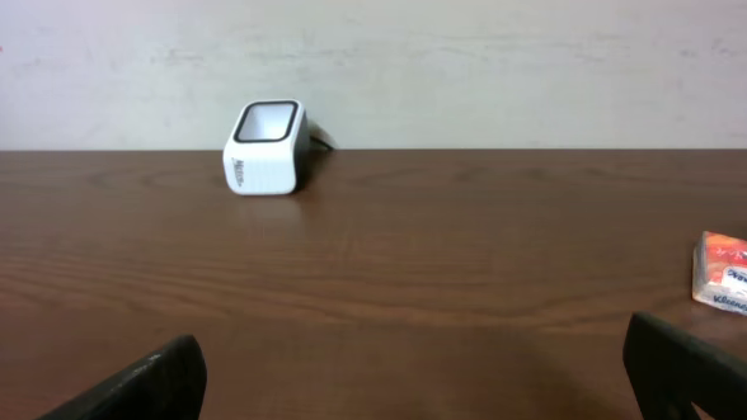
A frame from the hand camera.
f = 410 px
Question: Along the approach axis only, how far from the fingertips to the wipes packet near 738,284?
A. 28.8 cm
B. 44.5 cm
C. 12.0 cm
D. 18.6 cm
Answer: D

Question: The gripper must shift which way to line up with the wipes packet near 738,284, left or right?
A. left
B. right
Answer: B

